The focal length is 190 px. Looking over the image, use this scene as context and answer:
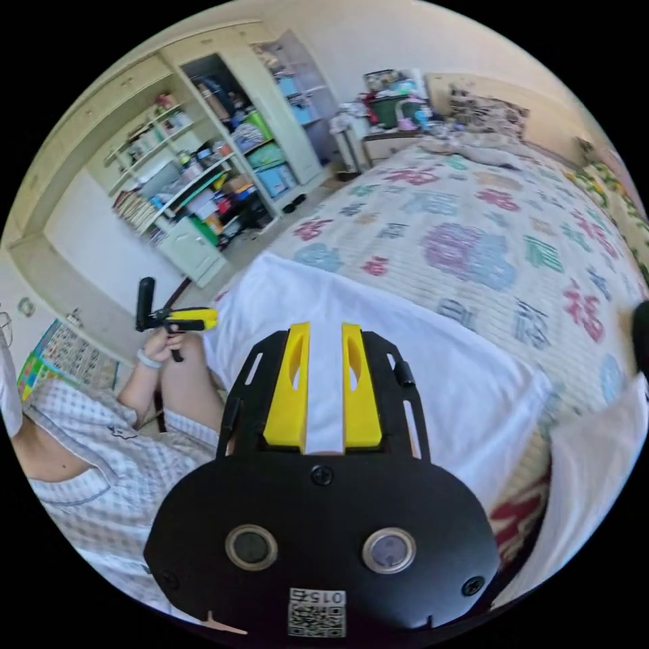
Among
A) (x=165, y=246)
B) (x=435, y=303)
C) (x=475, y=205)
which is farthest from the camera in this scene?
(x=165, y=246)

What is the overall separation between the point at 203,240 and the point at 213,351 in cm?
165.1

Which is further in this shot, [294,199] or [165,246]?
[294,199]

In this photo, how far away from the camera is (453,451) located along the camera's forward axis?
0.155 metres

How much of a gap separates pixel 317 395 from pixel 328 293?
0.180m

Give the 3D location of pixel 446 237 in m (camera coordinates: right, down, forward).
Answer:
(0.233, -0.172, 0.296)

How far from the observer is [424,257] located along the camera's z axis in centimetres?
29.3

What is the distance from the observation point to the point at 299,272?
39.9 centimetres

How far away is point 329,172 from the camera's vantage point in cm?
192.3

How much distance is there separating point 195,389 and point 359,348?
454mm

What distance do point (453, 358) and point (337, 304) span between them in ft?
0.642

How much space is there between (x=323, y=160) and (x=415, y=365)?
116.60 inches

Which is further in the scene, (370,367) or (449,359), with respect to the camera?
(449,359)

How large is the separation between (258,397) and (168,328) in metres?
0.368

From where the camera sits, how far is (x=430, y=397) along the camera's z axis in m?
0.191

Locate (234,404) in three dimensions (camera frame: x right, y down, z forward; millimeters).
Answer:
(-37, 31, 68)

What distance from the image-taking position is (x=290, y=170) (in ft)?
5.519

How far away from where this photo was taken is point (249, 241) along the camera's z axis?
5.873ft

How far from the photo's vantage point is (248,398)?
7.0cm

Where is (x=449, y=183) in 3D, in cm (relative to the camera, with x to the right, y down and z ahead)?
(37.2, -42.8, 39.2)

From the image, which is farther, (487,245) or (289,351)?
(487,245)

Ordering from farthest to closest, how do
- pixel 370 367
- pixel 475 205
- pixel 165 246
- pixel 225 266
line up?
pixel 225 266 > pixel 165 246 > pixel 475 205 > pixel 370 367

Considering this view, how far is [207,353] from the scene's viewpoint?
15.44 inches
